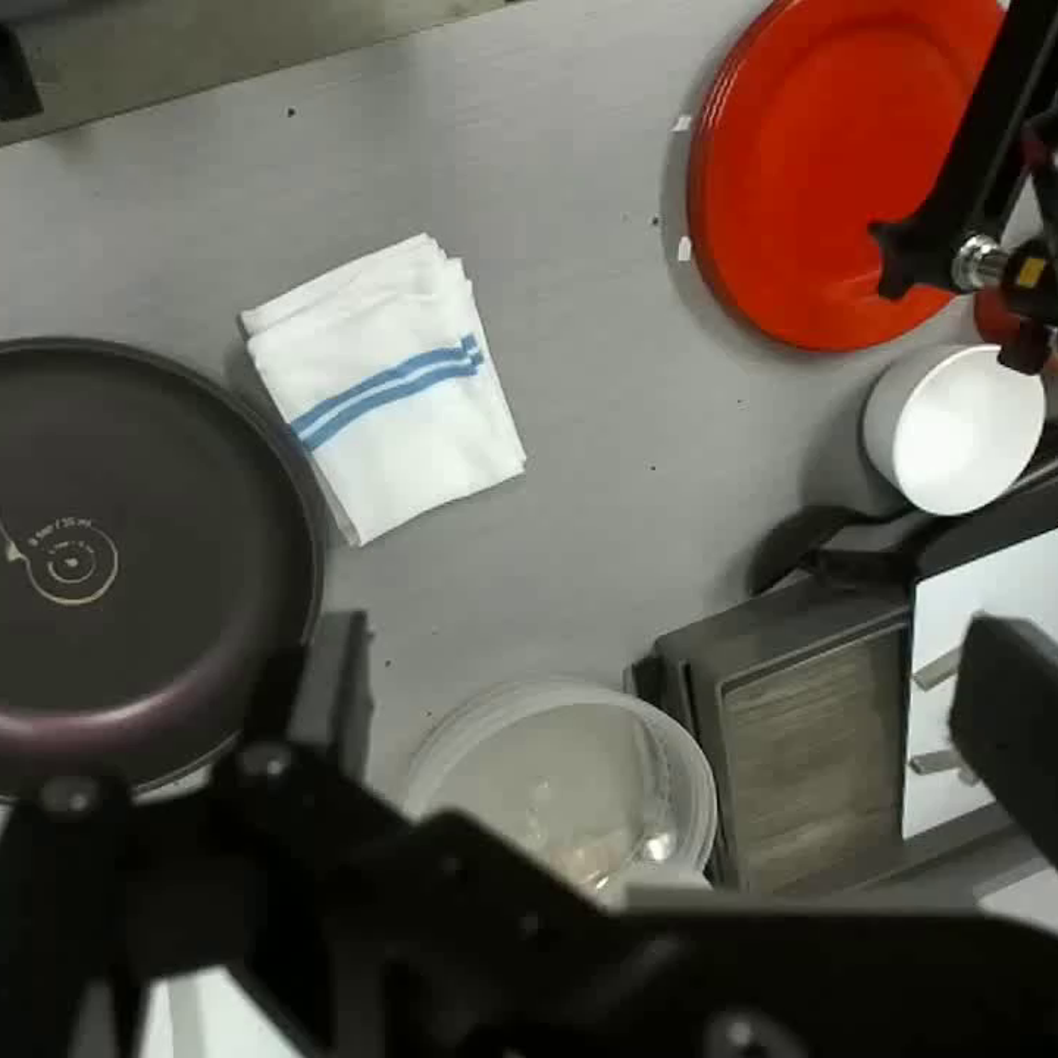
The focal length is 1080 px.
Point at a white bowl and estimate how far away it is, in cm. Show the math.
Position in the image: (955, 426)
Endpoints: (882, 373), (1020, 474)
Size in the image = √((1020 − 882)² + (474 − 373)²) = 171 px
Actual size ≈ 12.9 cm
Depth = focal length × actual size ÷ size in the image = 1080 × 12.9 ÷ 171 = 81.5 cm
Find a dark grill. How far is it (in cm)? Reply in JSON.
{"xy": [807, 735], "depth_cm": 84.9}
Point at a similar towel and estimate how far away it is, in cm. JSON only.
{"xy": [388, 391], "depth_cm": 69.5}
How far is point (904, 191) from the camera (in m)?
0.758
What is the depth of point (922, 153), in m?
0.751
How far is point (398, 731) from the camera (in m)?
0.819
